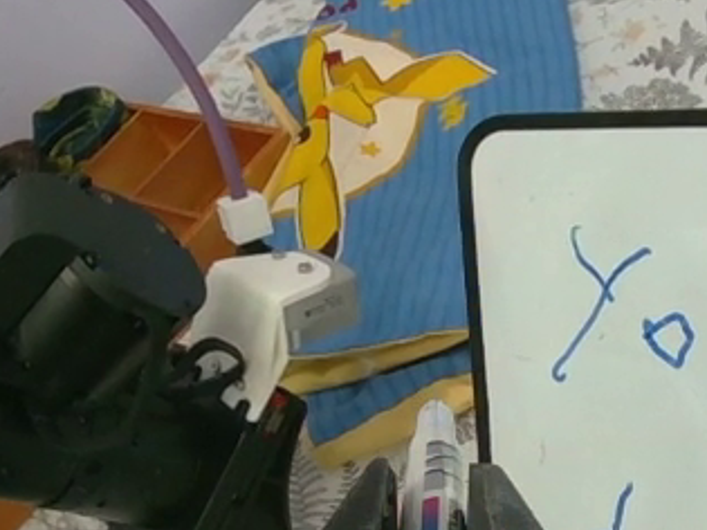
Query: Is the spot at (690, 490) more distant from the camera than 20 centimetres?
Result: yes
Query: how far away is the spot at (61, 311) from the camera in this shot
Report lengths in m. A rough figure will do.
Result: 0.31 metres
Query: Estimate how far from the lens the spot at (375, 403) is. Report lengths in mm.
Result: 521 millimetres
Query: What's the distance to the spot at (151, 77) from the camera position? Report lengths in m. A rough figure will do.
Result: 0.96 metres
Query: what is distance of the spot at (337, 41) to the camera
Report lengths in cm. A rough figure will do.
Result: 80 centimetres
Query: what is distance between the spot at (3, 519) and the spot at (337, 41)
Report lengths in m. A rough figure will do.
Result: 0.44 metres
